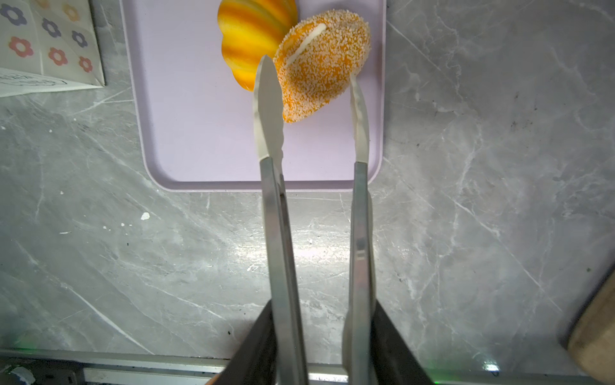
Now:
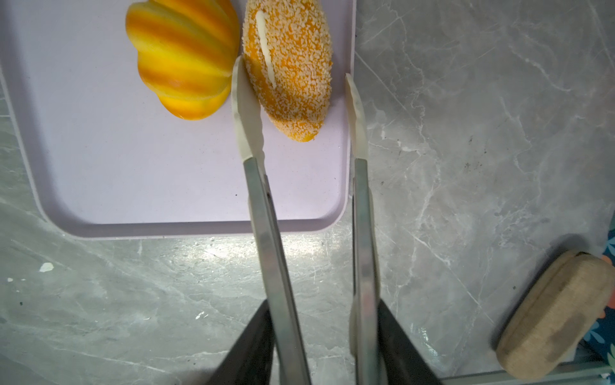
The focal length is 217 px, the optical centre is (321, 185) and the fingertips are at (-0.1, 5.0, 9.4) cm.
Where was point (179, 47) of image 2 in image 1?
[252, 26]
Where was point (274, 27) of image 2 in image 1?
out of view
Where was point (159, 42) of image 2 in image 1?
[239, 23]
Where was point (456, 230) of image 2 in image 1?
[505, 196]
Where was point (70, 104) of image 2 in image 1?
[174, 87]
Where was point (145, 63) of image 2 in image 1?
[227, 41]
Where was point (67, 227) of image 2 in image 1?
[161, 182]
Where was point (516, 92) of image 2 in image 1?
[571, 41]
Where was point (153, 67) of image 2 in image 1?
[232, 44]
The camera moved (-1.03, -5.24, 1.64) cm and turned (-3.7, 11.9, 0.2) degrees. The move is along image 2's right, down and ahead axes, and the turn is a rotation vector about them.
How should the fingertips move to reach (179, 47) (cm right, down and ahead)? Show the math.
Match in image 1: (252, 26)
Lens distortion: small
With the camera's turn undone = (252, 26) rotated by (3.7, -11.9, -0.2) degrees = (192, -14)
Shift in y = -14 - 47 = -61 px
Pixels from centre = -14 - 185 = -199 px
Depth = (focal length * move down - pixels from centre * move ahead) / shift = (217 * (-5.24) - (-199) * 1.64) / (-61) = (-1137.08 - (-326.36)) / (-61) = -810.72 / (-61) = 13.3 cm
Right of the camera: about -8.8 cm
Down from the camera: about -8.0 cm
From the fingertips = (right, down, depth) - fingertips = (-8.8, -8.0, 13.3) - (-0.1, 5.0, 9.4) = (-8.7, -13.0, 3.9) cm
Between the fingers? no
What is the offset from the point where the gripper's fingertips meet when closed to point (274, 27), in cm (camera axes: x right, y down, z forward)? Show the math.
Match in image 1: out of view, so can't triangulate
Depth by eye: about 12.7 cm
Right of the camera: about -2.8 cm
Down from the camera: about -8.7 cm
From the fingertips = (right, down, depth) - fingertips = (-2.8, -8.7, 12.7) - (-0.1, 5.0, 9.4) = (-2.7, -13.7, 3.3) cm
Between the fingers? no
